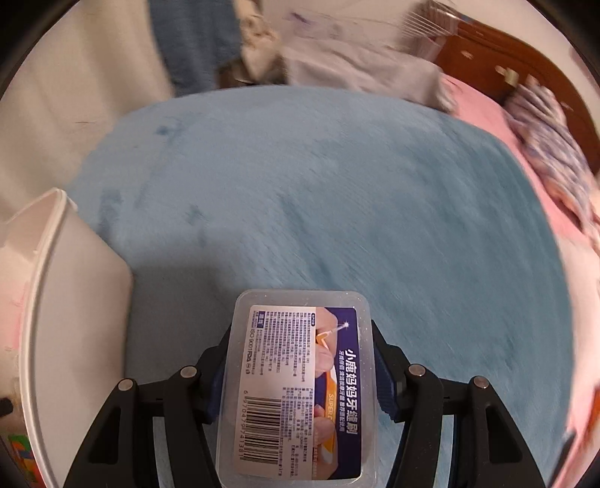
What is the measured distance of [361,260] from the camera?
14.4cm

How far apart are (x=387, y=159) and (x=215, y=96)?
251mm

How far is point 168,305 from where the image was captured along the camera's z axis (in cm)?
13.2

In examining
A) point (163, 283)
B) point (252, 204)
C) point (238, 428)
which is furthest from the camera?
point (252, 204)

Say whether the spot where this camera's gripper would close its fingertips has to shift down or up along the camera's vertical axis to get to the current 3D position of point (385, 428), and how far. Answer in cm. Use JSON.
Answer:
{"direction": "down", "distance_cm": 5.6}

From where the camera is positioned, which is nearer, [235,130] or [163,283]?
[163,283]

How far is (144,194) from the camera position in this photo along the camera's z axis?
17.1cm

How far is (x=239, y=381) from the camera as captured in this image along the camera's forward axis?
3.04 inches

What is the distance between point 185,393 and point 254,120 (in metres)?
0.246

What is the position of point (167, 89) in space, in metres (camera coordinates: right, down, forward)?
(-0.282, -0.364, 0.314)

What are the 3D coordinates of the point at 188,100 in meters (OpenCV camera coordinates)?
(-0.167, -0.240, 0.245)

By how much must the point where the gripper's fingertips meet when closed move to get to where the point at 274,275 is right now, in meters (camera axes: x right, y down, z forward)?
(-0.018, -0.030, 0.011)

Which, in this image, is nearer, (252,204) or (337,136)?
(252,204)

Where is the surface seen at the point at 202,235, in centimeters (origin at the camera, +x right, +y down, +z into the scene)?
(-7.1, -2.1, 15.2)

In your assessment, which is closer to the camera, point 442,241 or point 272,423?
point 272,423

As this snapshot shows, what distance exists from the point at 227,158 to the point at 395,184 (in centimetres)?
14.6

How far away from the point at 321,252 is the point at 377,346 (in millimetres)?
74

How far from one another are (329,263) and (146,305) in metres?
0.127

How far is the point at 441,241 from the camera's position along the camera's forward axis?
15.1 centimetres

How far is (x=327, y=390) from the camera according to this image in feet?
0.246

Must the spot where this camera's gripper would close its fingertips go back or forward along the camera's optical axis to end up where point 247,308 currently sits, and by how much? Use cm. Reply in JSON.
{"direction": "back", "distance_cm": 3.0}

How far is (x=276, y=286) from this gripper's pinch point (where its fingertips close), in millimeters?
30

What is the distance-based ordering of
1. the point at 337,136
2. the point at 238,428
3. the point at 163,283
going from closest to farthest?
1. the point at 238,428
2. the point at 163,283
3. the point at 337,136

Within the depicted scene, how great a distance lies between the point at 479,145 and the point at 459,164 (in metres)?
0.087

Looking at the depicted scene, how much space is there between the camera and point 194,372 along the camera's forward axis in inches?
2.78

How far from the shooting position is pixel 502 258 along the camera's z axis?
14.5cm

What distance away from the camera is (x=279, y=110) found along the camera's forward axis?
218 mm
